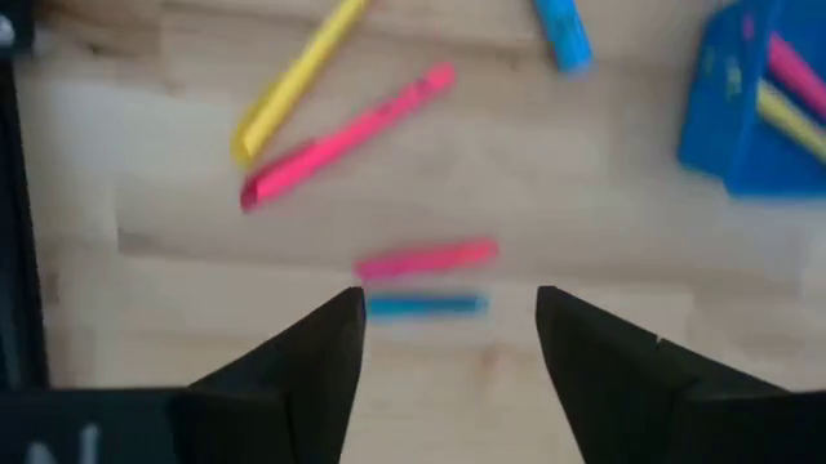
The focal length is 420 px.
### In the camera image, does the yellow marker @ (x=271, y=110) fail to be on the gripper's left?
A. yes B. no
B. no

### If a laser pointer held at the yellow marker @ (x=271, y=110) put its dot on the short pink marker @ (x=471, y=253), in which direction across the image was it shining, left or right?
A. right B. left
A. right

